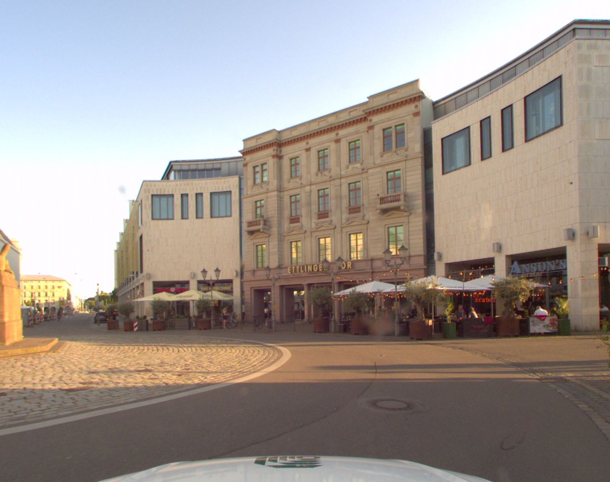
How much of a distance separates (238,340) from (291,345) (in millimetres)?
4006

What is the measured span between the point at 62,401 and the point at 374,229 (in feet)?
89.2

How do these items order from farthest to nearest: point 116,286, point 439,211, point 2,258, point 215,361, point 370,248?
point 116,286
point 370,248
point 439,211
point 2,258
point 215,361

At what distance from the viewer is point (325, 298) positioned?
24.6m

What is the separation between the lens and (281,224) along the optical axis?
3677 cm

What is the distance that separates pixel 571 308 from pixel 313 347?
1437cm

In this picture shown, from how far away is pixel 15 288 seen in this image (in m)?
13.7

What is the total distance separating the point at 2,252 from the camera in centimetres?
1280

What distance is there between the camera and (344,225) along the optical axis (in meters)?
33.2

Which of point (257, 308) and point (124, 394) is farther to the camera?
point (257, 308)

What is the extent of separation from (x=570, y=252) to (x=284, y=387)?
63.5 ft

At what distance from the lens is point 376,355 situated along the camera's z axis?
11.6 m

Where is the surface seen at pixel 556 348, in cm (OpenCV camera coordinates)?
(784, 337, 1275)

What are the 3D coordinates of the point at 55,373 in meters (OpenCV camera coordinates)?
(-5.51, 2.84, 8.22)

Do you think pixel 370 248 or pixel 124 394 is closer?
pixel 124 394

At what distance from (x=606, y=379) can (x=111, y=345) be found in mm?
15398

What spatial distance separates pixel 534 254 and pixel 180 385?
24.7m

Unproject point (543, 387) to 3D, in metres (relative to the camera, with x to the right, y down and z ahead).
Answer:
(4.35, 2.65, 7.33)

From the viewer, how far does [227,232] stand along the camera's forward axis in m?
39.3

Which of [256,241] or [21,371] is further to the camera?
[256,241]

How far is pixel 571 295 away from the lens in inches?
805

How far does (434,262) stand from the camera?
1152 inches

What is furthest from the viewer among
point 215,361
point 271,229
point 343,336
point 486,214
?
point 271,229
